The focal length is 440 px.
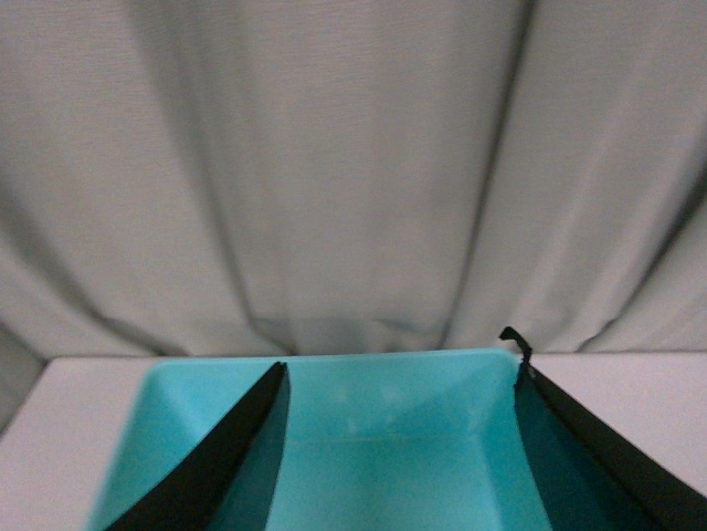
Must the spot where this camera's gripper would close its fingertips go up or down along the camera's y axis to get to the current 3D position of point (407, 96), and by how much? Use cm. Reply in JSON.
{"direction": "up", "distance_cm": 10.6}

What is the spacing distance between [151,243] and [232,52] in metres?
0.128

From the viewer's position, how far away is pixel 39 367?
394 millimetres

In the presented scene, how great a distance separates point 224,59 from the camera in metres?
0.203

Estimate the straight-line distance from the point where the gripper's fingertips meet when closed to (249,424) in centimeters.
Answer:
3.7

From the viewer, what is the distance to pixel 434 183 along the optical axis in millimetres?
253

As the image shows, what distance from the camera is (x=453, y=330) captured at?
1.164 ft

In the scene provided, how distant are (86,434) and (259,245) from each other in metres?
0.241

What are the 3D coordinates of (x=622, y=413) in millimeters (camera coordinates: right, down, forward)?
(225, 118, 365)

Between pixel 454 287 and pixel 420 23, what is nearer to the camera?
pixel 420 23

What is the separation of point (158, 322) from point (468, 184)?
0.253 meters

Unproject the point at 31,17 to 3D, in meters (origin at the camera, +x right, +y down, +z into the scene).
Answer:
(-0.133, -0.105, 0.181)

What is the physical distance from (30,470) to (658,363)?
54.4 cm

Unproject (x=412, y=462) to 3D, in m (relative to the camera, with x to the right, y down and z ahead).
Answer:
(0.046, 0.147, 0.339)

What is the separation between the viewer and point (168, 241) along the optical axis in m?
0.268

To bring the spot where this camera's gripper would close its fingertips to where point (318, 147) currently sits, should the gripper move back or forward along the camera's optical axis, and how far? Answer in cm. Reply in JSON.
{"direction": "forward", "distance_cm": 12.7}

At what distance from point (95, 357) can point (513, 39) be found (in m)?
0.421

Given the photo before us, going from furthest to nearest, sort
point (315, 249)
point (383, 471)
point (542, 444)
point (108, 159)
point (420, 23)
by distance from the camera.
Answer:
point (383, 471)
point (315, 249)
point (108, 159)
point (420, 23)
point (542, 444)

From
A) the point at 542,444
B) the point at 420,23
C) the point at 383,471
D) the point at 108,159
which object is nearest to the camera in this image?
the point at 542,444

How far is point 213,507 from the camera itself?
61 mm

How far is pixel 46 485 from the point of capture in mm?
341

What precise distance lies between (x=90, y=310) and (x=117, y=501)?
15.8 centimetres

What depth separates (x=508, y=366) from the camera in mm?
283

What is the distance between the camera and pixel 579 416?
0.262 feet

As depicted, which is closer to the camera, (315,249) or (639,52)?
(639,52)

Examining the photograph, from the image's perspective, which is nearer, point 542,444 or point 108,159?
point 542,444

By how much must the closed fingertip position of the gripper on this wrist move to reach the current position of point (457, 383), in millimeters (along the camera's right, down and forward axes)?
(61, 53, 193)
